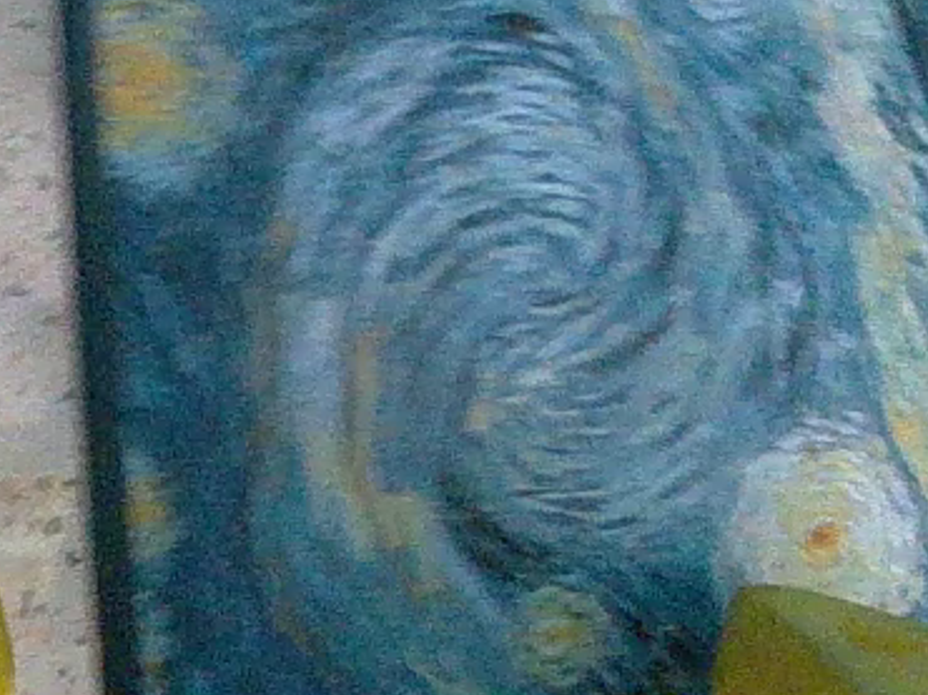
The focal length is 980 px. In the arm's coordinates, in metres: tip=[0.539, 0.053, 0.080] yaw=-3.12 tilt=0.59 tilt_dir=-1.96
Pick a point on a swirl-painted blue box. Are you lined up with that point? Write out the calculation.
Swirl-painted blue box: at (610, 149)
Going straight down, the gripper lands at: (359, 638)
Error right in the picture ≈ 0.021 m
Error up in the picture ≈ 0.046 m
Picture right, in the arm's axes = (cos(yaw), sin(yaw)) = (cos(-3.12), sin(-3.12)) = (-1.000, -0.022)
Picture up, in the arm's axes = (-sin(yaw), cos(yaw)) = (0.022, -1.000)
Move = error right × picture right + error up × picture up = 0.021 × (-1.000, -0.022) + 0.046 × (0.022, -1.000) = (-0.020, -0.046) m
New position = tip + move = (0.539, 0.053) + (-0.020, -0.046) = (0.519, 0.007) m
Distance to move = √((-0.020)² + (-0.046)²) = 0.050 m
Lined up (within 0.02 m)? 0.050 ≥ 0.02, so no
